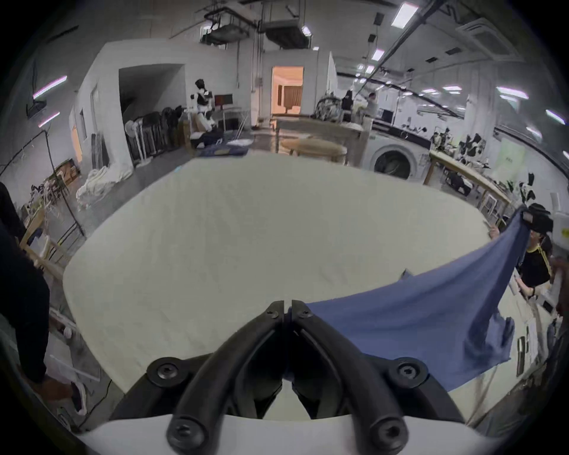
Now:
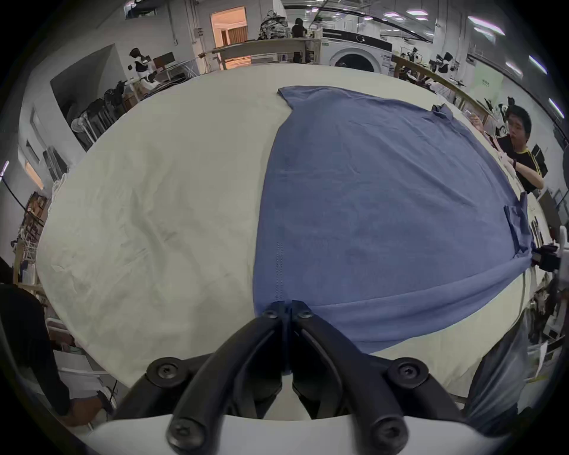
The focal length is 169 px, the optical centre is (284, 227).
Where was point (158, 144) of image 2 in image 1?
[225, 275]
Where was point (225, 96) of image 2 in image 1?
[283, 225]
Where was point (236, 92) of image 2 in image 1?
[292, 223]
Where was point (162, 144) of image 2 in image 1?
[228, 278]
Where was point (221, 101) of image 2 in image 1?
[280, 236]
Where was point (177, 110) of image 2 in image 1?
[238, 223]
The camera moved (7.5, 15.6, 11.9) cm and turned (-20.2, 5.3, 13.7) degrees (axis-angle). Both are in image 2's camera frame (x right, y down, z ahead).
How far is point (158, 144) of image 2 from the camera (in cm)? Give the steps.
Match in image 1: (225, 275)
Lens distortion: too large to triangulate
Depth ~ 21.4 cm
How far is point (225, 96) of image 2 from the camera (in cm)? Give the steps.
Match in image 1: (283, 225)
Lens distortion: too large to triangulate
Depth ~ 30.1 cm
